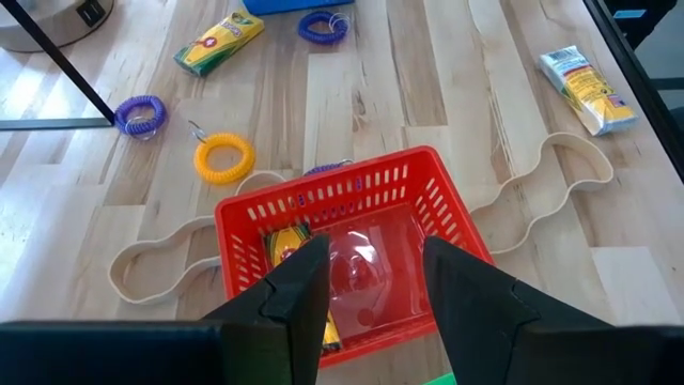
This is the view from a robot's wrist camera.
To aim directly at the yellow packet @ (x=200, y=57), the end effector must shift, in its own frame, up.
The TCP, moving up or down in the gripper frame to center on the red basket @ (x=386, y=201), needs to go 42 mm down.
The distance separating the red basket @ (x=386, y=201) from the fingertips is 165 mm.
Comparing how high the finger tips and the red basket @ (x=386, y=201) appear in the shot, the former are lower.
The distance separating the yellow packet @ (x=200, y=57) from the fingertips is 328 mm.
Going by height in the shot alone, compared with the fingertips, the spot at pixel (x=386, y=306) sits lower.
